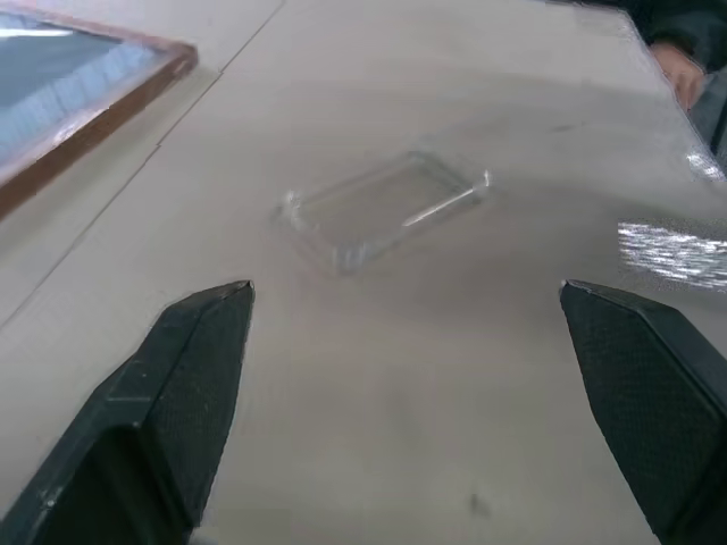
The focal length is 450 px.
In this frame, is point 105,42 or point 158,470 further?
point 105,42

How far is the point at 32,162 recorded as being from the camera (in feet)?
0.800

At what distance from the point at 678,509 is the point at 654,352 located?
0.022 m

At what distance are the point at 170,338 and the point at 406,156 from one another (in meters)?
0.246

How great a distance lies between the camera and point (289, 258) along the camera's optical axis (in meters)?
0.223

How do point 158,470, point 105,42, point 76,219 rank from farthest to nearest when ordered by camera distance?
1. point 105,42
2. point 76,219
3. point 158,470

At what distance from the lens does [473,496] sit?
153 mm

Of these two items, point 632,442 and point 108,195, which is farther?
point 108,195

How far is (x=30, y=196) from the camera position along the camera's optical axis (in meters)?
0.246

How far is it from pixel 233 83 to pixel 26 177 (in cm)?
16.5

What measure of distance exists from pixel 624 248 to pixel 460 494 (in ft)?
0.562

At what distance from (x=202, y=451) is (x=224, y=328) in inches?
0.84

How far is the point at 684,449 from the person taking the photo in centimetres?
6.2

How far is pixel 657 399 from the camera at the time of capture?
2.68 inches

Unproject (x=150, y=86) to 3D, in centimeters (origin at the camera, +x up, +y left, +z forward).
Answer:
(13.4, 15.4, 31.7)

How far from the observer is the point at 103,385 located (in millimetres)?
60

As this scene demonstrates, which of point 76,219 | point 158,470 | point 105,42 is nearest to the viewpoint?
point 158,470

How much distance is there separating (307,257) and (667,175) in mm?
255

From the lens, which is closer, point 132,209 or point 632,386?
point 632,386

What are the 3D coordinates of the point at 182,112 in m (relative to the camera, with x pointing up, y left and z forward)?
(0.114, 0.129, 0.314)

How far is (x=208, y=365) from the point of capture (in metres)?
0.074

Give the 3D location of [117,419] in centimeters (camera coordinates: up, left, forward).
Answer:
(-1.9, 3.1, 5.6)

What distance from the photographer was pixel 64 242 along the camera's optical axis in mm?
226
